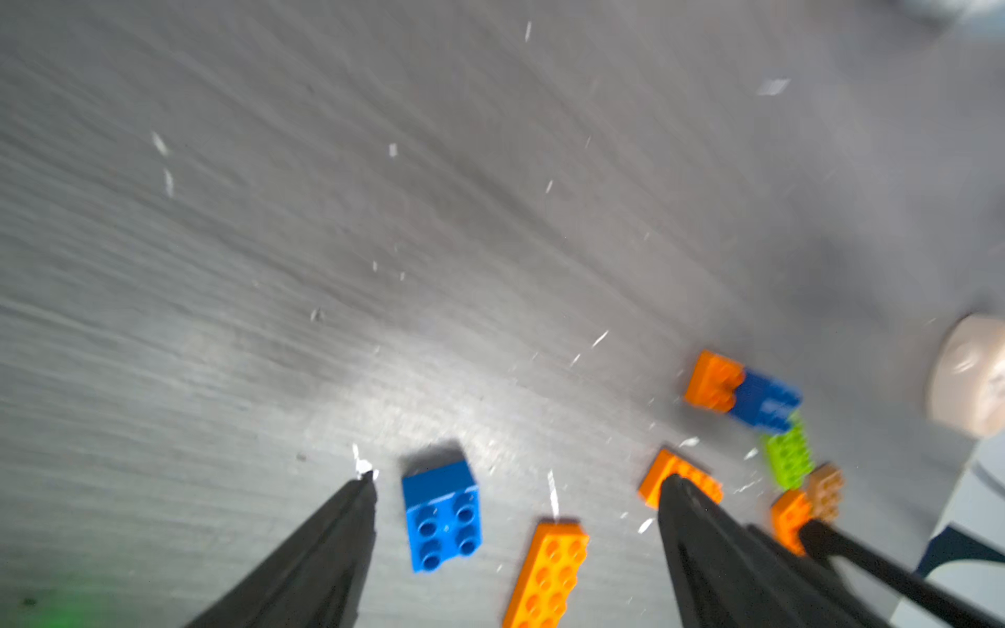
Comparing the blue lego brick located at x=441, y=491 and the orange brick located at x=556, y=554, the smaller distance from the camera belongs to the blue lego brick.
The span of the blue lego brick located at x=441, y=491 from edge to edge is 3 centimetres.
